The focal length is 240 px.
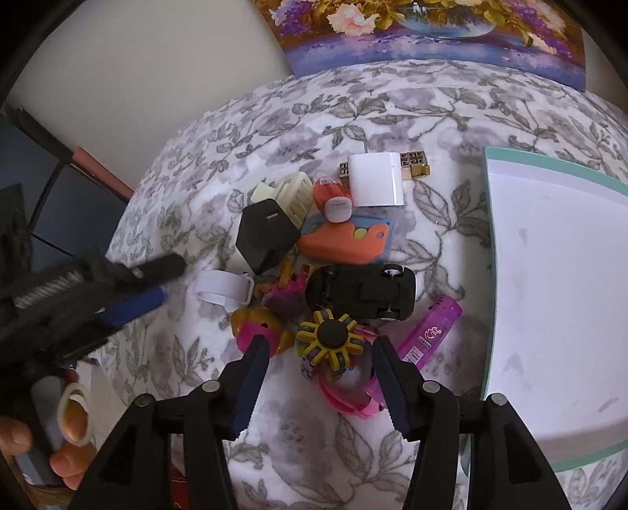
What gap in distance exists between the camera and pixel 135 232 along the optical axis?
408 millimetres

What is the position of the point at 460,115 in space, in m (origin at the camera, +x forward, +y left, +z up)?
(0.191, -0.159, 0.182)

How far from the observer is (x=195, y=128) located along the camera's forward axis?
0.486 meters

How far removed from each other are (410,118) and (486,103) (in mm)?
112

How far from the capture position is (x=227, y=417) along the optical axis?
0.062 meters

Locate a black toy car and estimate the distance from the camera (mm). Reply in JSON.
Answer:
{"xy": [361, 292], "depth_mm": 151}

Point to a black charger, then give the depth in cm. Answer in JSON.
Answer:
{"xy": [265, 235], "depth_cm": 16.8}

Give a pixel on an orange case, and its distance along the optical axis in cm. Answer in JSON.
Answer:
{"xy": [345, 241], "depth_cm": 17.2}

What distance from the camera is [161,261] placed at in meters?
0.124

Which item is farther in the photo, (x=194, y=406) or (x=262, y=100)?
(x=262, y=100)

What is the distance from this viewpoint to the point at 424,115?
0.676ft

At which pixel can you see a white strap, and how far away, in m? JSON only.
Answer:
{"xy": [221, 292], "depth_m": 0.171}

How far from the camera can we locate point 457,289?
0.487 feet

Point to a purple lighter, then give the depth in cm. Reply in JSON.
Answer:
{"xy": [429, 332], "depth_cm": 13.2}

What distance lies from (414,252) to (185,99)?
2.493 feet

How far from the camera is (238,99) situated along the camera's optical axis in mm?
441

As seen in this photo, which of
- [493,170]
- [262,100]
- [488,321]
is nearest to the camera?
[488,321]

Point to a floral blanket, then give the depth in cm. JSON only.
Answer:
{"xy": [451, 117], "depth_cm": 19.2}

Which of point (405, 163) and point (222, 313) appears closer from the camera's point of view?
point (405, 163)

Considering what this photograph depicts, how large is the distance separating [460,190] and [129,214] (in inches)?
27.81

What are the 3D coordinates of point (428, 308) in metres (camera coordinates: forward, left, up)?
(0.143, -0.071, -0.020)

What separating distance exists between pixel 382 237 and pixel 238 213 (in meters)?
0.178

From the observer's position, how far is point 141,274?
0.109 meters
